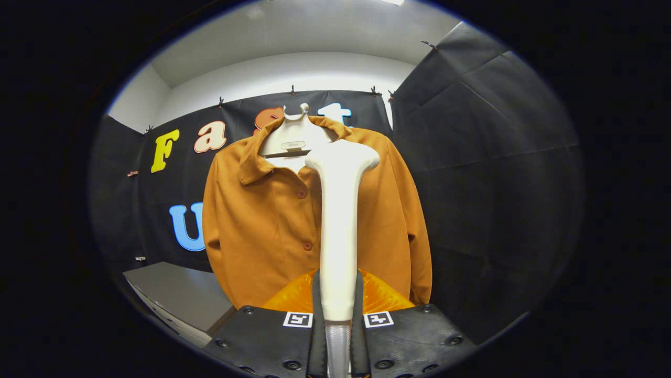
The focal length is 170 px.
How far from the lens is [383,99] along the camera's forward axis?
3.537ft

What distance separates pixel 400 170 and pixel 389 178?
3.7 centimetres

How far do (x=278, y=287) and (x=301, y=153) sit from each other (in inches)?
11.67

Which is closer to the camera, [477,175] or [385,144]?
[385,144]

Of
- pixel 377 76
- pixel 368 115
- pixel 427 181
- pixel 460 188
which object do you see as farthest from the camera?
pixel 377 76

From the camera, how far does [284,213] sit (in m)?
0.29

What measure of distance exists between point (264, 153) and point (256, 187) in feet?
0.26

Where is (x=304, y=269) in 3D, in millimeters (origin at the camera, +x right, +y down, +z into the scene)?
(-59, 147, 271)

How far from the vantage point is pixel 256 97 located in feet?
2.82

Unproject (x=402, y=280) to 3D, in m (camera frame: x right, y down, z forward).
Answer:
(0.121, 0.182, 0.272)

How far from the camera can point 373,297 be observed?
0.284ft

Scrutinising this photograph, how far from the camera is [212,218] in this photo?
0.920ft

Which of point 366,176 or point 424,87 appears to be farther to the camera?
point 424,87

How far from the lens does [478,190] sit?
445 millimetres

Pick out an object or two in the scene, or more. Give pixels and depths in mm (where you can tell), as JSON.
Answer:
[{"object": "white plastic garment steamer", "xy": [339, 220], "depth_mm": 132}, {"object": "white plastic hanger", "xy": [293, 128]}]

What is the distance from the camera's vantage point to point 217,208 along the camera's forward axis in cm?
28.1

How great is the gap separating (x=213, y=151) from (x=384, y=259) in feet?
3.39

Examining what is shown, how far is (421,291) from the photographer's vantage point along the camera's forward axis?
0.958ft
